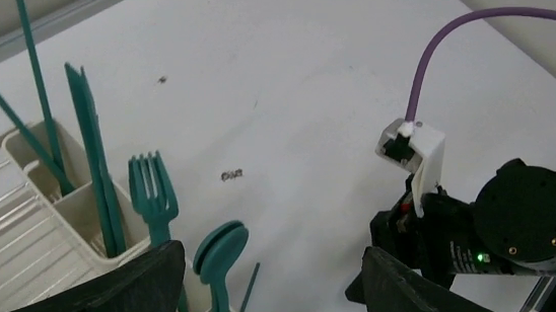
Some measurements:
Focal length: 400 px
Is the teal utensil near 42,155 rightward of where the gripper currently is? True or false?
false
How far away does the teal utensil near 42,155 sit from the point where this was shot? Tell me briefly.
Roughly 30.5 cm from the viewpoint.
